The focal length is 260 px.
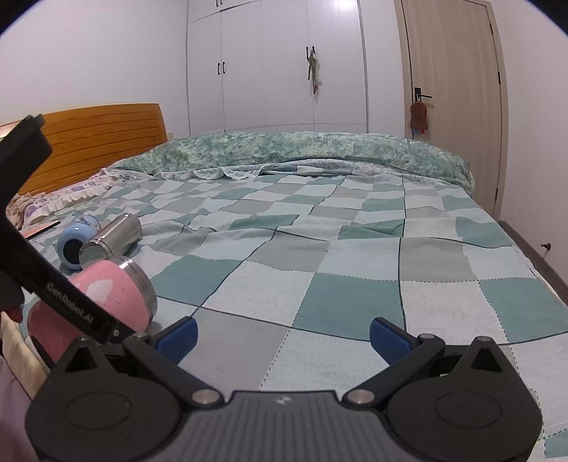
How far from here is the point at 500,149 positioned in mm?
1441

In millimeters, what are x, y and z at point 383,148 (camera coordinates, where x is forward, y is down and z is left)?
(850, -386, -346)

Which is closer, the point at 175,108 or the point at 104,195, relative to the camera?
the point at 104,195

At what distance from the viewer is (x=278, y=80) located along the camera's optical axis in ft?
6.03

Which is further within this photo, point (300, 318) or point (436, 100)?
point (436, 100)

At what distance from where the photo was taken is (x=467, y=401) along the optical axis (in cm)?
4.5

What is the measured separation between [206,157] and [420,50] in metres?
1.78

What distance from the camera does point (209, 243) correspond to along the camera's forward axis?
403 mm

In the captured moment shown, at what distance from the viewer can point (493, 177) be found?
5.128 feet

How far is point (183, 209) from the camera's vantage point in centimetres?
60.9

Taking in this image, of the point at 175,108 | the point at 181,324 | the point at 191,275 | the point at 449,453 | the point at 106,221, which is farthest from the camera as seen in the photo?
the point at 175,108

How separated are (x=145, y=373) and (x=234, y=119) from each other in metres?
2.44

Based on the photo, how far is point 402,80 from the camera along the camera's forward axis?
1.53m

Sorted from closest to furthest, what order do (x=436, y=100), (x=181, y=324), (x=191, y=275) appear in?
(x=181, y=324), (x=191, y=275), (x=436, y=100)

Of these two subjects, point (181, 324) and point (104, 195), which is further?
point (104, 195)

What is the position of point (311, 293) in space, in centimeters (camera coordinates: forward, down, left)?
(27.0, 3.9, -2.4)

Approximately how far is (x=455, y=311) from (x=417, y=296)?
0.04 meters

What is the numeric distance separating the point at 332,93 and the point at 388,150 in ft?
4.17

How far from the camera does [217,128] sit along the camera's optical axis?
220.8 cm

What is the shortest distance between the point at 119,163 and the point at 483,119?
252.2 centimetres

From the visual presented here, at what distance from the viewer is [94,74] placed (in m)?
1.16

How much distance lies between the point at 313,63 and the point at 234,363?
218.4 centimetres

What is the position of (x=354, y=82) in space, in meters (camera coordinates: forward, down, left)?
(1.664, -1.328, -0.517)
